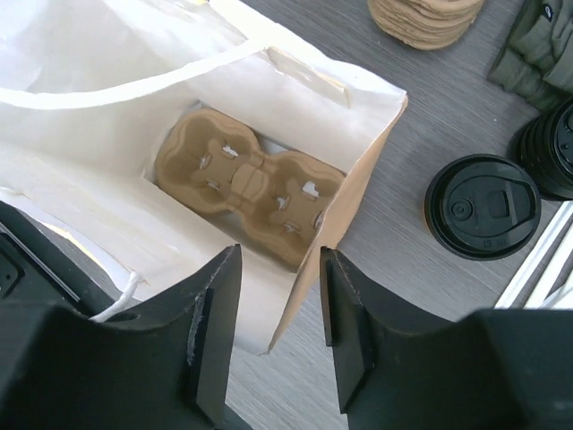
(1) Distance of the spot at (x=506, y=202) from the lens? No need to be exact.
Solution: Estimated at 27 cm.
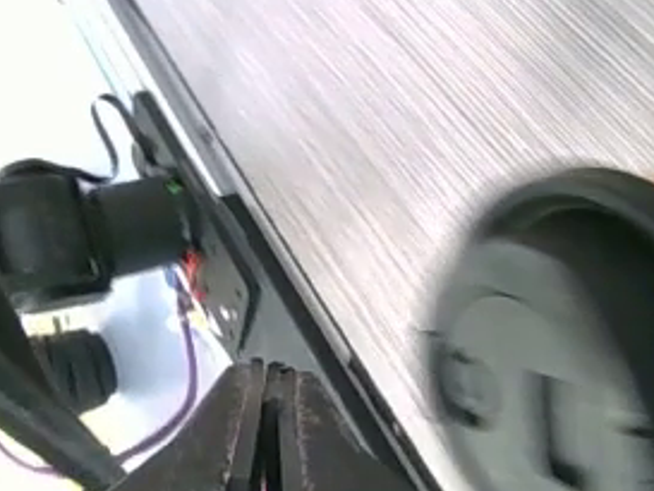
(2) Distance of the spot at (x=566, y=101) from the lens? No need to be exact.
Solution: Estimated at 30 cm.
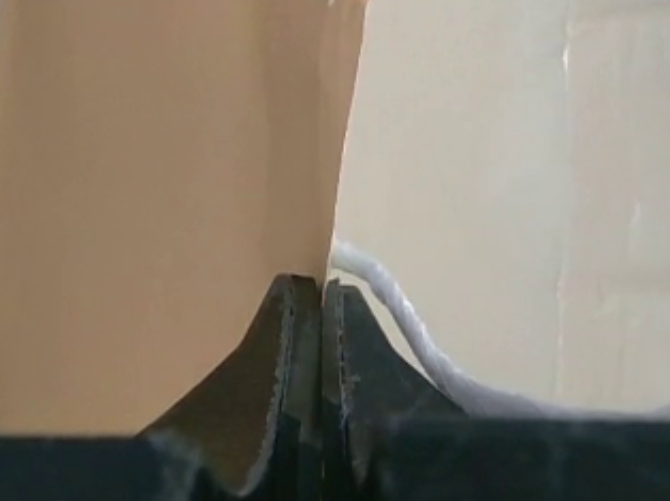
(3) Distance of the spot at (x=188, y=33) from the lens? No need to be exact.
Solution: Estimated at 19 cm.
